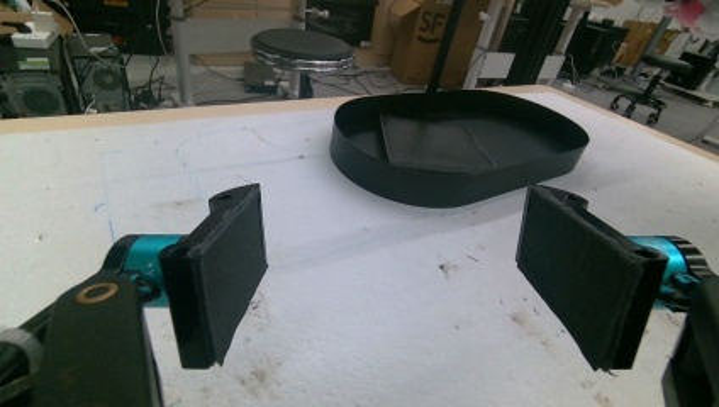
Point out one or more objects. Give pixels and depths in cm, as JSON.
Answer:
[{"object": "tray", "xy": [458, 182], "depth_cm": 27.8}]

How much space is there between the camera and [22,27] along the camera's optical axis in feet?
3.91

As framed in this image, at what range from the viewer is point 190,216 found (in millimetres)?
239

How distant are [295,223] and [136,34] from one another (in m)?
2.43

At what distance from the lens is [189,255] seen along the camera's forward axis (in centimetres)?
6.7

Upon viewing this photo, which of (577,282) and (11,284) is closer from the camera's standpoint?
(577,282)

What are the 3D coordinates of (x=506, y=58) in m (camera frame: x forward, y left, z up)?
(2.227, -0.890, 0.883)

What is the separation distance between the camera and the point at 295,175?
0.970 feet

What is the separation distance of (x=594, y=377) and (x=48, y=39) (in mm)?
1611

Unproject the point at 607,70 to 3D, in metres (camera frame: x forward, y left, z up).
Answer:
(3.533, -2.402, 1.290)

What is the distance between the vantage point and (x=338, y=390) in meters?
0.16

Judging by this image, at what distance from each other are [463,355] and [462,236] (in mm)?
98

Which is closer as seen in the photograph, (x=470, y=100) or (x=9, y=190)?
(x=9, y=190)

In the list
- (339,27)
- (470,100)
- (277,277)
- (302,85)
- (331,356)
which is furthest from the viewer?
(339,27)

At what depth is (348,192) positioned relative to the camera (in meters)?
0.29

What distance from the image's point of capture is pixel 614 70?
3.53m

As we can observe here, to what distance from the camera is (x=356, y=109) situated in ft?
1.21

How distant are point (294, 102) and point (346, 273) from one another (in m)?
0.26
